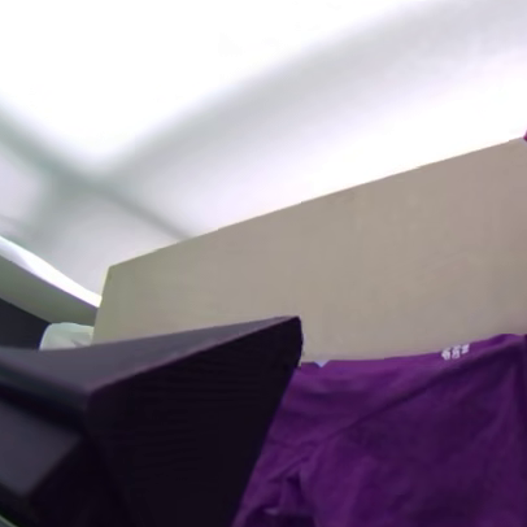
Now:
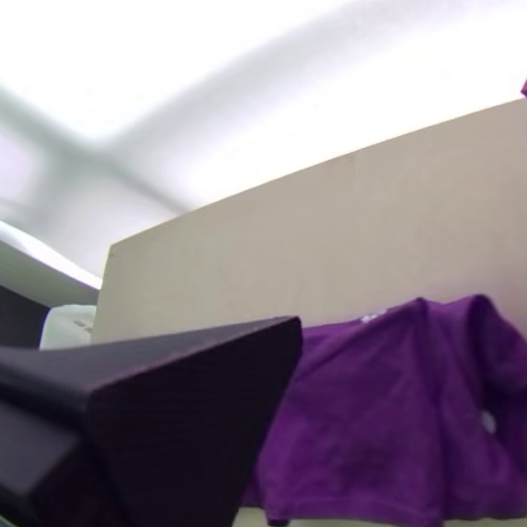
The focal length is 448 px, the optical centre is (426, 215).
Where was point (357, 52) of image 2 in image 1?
[359, 86]
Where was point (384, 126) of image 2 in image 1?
[386, 159]
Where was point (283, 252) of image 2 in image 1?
[282, 287]
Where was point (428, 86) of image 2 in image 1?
[431, 121]
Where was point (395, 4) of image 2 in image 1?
[397, 39]
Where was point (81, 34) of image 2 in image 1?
[80, 59]
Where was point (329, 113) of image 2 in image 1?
[329, 146]
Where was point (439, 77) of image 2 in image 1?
[441, 112]
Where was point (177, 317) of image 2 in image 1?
hidden
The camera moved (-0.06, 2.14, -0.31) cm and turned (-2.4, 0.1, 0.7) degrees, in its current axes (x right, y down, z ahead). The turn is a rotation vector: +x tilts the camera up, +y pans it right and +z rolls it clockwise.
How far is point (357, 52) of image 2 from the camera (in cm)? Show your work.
In image 1: (359, 86)
Lens distortion: too large to triangulate
Depth ≈ 48.9 cm
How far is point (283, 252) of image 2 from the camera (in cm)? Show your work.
In image 1: (282, 287)
Lens distortion: too large to triangulate
Depth ≈ 49.3 cm
